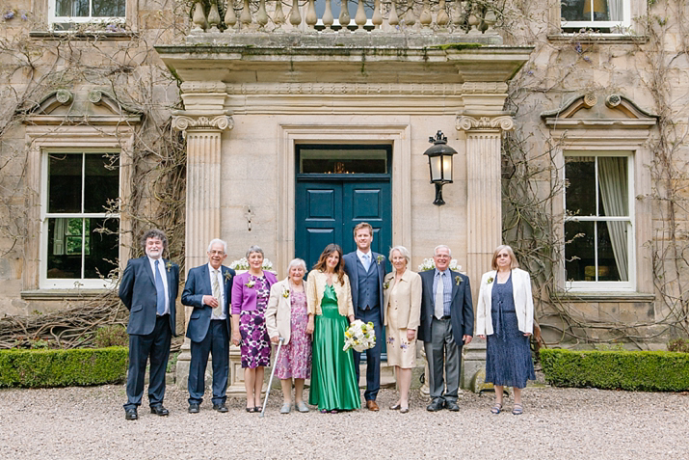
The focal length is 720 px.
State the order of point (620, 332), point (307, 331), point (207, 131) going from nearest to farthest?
point (307, 331)
point (207, 131)
point (620, 332)

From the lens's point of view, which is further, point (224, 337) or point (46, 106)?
point (46, 106)

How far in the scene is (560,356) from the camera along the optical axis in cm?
813

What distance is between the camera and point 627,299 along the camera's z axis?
9.74 m

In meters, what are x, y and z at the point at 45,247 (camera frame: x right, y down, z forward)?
(-4.13, 0.24, 9.90)

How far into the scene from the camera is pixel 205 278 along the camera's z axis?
6.80 meters

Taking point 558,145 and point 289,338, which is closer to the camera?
point 289,338

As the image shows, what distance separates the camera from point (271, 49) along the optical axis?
316 inches

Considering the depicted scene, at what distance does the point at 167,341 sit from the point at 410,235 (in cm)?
308

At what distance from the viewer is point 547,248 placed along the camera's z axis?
9.70 meters

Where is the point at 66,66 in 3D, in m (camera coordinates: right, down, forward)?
(-3.86, -2.28, 9.95)

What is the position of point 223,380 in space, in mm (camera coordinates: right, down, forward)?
(-1153, 1427, 6789)

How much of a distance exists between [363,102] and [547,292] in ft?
12.1

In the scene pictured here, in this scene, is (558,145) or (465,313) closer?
(465,313)

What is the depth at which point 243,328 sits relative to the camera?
6.73m

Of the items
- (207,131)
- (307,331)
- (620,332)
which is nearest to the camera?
(307,331)

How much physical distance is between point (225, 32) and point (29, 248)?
4.14 metres

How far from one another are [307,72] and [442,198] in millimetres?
2137

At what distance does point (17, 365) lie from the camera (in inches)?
316

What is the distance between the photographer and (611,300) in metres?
9.76

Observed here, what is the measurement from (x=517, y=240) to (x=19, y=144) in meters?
6.92

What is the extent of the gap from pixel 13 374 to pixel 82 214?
2647mm

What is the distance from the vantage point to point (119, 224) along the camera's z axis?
9945 mm
